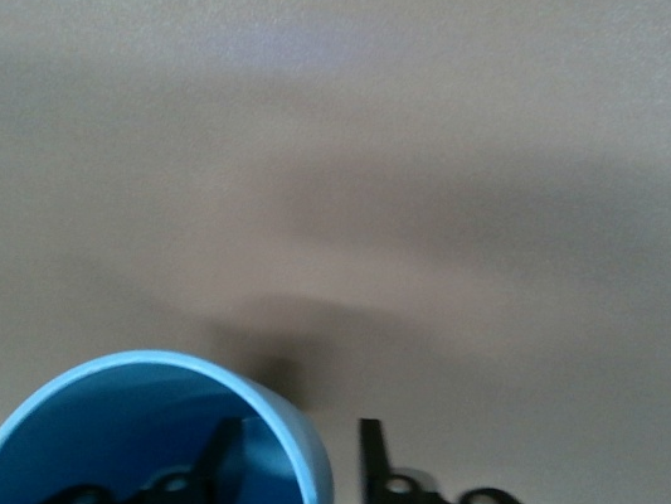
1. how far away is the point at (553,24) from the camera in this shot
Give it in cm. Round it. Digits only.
14
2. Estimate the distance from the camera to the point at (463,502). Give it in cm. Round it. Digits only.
11
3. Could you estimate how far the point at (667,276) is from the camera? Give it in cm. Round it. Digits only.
17
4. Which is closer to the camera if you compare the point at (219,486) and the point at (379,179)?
point at (219,486)
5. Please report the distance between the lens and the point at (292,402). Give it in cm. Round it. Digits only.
19
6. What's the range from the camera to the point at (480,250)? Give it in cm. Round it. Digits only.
17
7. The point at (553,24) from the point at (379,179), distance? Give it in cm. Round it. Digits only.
7
